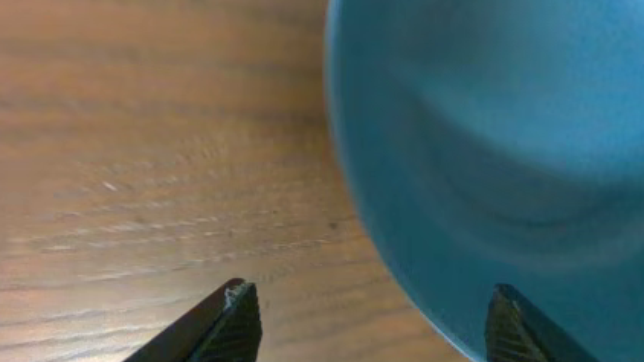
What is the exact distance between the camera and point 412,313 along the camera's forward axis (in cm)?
17.6

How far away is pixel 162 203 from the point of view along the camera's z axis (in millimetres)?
168

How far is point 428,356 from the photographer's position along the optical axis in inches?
6.96

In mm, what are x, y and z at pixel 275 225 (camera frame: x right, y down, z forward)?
(-15, 15, 171)

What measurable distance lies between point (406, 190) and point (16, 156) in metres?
0.124

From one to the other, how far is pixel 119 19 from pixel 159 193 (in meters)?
0.058

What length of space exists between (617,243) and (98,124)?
181 mm

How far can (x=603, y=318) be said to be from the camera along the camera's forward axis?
151 mm

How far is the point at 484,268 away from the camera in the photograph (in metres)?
0.164

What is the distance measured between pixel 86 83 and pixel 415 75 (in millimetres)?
108

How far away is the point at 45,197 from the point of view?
0.165 meters

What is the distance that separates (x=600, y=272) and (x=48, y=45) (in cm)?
19.7

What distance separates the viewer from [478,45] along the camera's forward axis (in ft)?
0.556

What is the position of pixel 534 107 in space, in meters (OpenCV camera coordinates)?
(0.078, -0.027, 0.173)

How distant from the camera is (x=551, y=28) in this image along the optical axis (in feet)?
0.566

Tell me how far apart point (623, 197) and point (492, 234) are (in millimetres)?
52

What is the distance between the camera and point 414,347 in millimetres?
176

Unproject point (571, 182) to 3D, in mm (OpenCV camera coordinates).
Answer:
(92, 1, 175)
